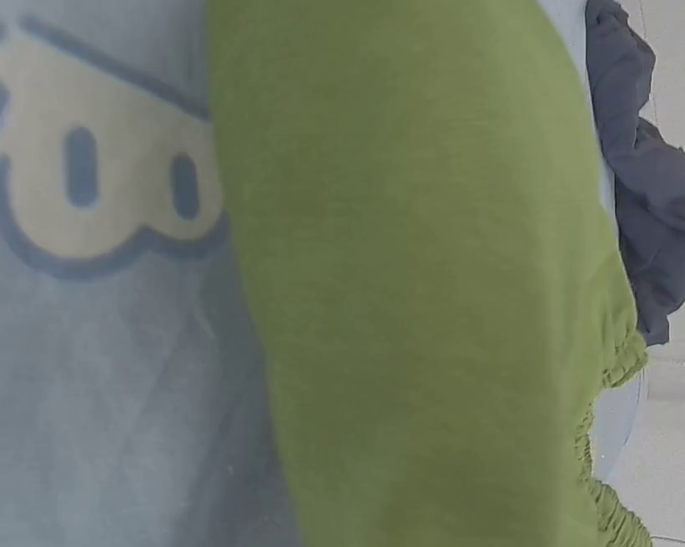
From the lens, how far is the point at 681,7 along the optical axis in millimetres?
631

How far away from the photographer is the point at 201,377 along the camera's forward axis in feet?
0.266

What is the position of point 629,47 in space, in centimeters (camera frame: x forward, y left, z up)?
(35.2, -29.0, 23.8)

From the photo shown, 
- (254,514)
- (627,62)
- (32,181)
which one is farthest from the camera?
(627,62)

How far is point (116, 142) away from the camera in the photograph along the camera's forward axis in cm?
6.8

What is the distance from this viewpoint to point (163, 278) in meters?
0.076

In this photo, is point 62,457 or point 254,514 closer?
point 62,457

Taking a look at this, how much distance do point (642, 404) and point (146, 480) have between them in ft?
2.885

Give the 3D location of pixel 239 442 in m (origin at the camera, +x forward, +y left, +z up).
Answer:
(0.087, 0.022, -0.035)

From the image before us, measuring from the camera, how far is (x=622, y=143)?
0.361m

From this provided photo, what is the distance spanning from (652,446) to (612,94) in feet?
2.218

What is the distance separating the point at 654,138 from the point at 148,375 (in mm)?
476

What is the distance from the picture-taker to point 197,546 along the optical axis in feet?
0.254

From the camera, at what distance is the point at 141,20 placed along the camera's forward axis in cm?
6.9

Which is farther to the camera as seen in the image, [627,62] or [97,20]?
[627,62]

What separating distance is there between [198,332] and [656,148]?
0.461 meters

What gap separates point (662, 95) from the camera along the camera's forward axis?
0.672 metres

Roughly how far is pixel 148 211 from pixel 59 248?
17 mm

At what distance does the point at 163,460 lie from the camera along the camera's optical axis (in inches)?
2.92

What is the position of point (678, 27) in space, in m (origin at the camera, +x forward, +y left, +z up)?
(0.639, -0.671, 0.513)

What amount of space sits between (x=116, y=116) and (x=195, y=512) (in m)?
0.073

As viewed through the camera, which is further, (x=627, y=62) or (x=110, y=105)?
(x=627, y=62)

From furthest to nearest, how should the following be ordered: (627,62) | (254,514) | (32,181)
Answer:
(627,62) > (254,514) > (32,181)
